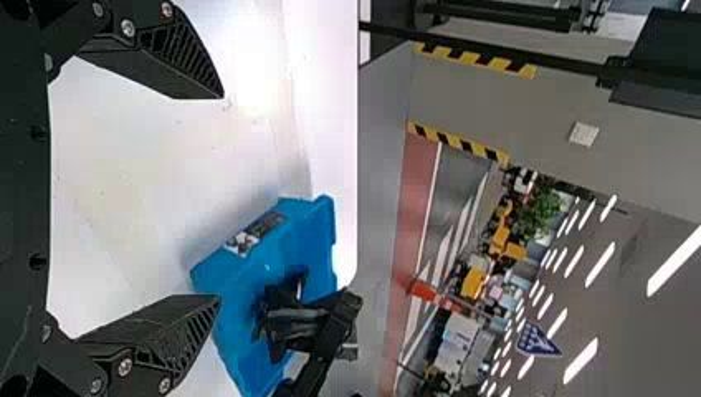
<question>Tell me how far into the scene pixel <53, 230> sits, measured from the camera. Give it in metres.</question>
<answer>roughly 0.30 metres</answer>
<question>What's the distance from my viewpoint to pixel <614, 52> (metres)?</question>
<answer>roughly 2.16 metres</answer>
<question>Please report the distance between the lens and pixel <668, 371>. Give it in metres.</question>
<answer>roughly 3.52 metres</answer>
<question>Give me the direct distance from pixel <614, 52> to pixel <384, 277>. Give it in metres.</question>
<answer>roughly 2.76 metres</answer>
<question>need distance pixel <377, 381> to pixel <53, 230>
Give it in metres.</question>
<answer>roughly 6.12 metres</answer>
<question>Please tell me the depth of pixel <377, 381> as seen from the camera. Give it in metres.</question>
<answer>roughly 5.65 metres</answer>
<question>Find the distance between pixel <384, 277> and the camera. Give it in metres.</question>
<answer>roughly 3.89 metres</answer>
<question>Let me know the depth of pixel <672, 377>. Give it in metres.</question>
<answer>roughly 3.45 metres</answer>
